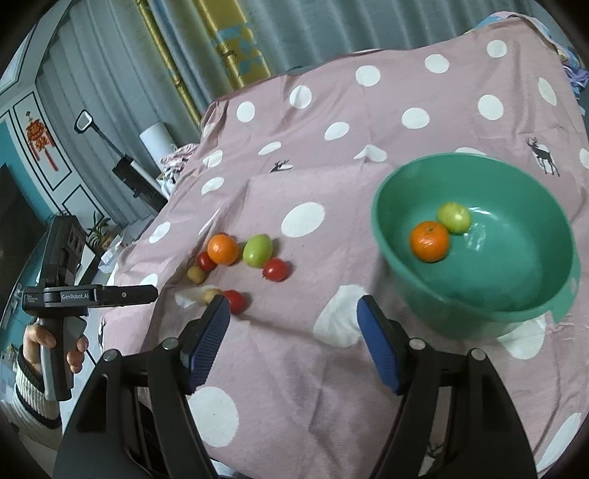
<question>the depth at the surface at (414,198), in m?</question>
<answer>~0.233 meters</answer>
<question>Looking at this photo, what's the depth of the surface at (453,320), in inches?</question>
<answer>~4.5 inches</answer>
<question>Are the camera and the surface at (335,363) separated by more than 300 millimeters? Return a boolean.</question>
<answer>false</answer>
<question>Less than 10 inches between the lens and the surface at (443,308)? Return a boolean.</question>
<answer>true</answer>
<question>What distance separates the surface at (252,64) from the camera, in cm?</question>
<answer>~81.9 centimeters</answer>
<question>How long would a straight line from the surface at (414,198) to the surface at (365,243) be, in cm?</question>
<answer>~8.4 centimeters</answer>
